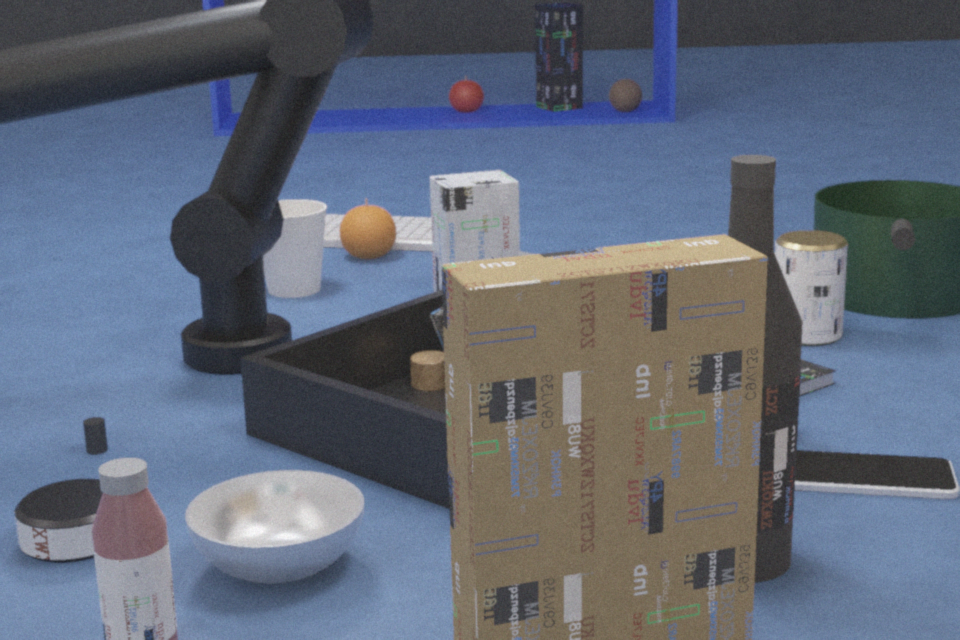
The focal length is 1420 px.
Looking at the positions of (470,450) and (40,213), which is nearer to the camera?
(470,450)

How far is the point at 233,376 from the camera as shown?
1459 mm

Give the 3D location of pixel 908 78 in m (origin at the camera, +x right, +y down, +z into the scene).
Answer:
(0.979, -0.552, 3.249)

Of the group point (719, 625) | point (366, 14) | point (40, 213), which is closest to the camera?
point (719, 625)

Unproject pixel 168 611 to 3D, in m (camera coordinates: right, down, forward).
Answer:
(-0.204, 0.191, 0.933)

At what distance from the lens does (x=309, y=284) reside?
172.2 cm

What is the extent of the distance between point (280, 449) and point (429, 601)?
12.39 inches

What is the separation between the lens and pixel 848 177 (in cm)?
228.0

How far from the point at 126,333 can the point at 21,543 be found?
1.784 ft

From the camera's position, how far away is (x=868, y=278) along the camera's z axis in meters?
1.588

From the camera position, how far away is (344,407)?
3.953 feet

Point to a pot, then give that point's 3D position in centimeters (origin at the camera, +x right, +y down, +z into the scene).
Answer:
(885, 267), at (44.9, -5.8, 157.5)

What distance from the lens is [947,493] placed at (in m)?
1.141

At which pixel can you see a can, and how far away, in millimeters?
(815, 281), 1479 millimeters

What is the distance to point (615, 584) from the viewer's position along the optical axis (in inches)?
34.63

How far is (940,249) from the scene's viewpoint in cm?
156.0

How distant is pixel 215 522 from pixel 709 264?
1.495 ft

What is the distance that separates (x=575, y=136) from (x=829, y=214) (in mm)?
1103

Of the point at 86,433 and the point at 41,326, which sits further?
the point at 41,326
